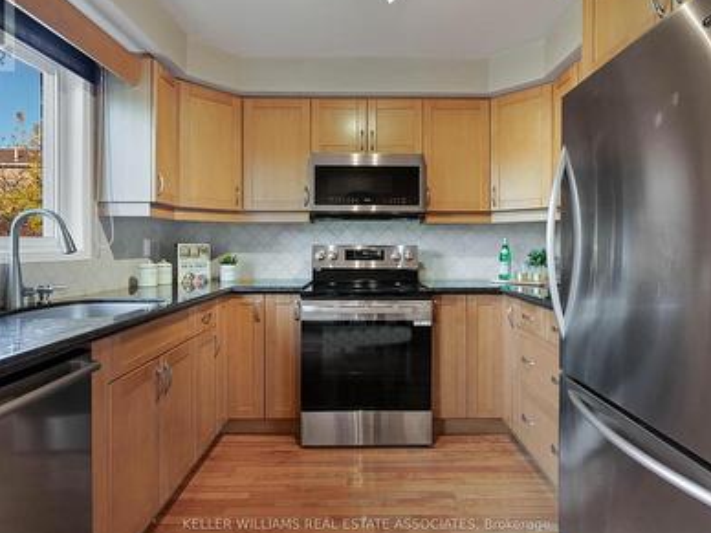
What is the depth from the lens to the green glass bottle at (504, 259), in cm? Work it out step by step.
Opposite edges: (504, 238), (504, 281)
True span parallel to the image plane ≈ 30.3 cm
Apparent span = 281 − 238 = 43 px
Focal length ≈ 470 px
Depth = focal length × true span ÷ apparent span = 470 × 30.3 ÷ 43 = 331.2 cm
